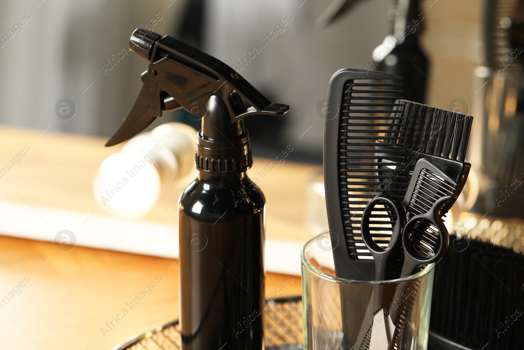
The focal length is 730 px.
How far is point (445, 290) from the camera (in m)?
0.524
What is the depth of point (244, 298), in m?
0.471
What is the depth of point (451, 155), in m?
0.414
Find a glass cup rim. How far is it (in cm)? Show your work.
Position in the image: (355, 281)
Edges: (300, 258), (430, 272)
Size in the image = √((430 − 300)² + (272 − 258)²) = 131 px
Real size ≈ 7.6 cm
Distance from the camera = focal length × real size / size in the image = 730 × 7.6 / 131 = 42.4 cm
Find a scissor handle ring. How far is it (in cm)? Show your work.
Position in the image: (435, 222)
Edges: (415, 260), (444, 196)
Size in the image = √((444 − 415)² + (260 − 196)²) = 70 px
Real size ≈ 3.8 cm
Distance from the camera = focal length × real size / size in the image = 730 × 3.8 / 70 = 39.6 cm
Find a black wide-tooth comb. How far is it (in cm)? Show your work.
Position in the image: (360, 163)
Edges: (352, 278), (366, 70)
Size in the image = √((366 − 352)² + (278 − 70)²) = 208 px
Real size ≈ 12.5 cm
Distance from the camera = focal length × real size / size in the image = 730 × 12.5 / 208 = 43.9 cm
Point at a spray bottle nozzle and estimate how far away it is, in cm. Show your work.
Position in the image: (191, 90)
Edges: (142, 76), (285, 112)
Size in the image = √((285 − 142)² + (112 − 76)²) = 147 px
Real size ≈ 9.0 cm
Distance from the camera = focal length × real size / size in the image = 730 × 9.0 / 147 = 44.7 cm
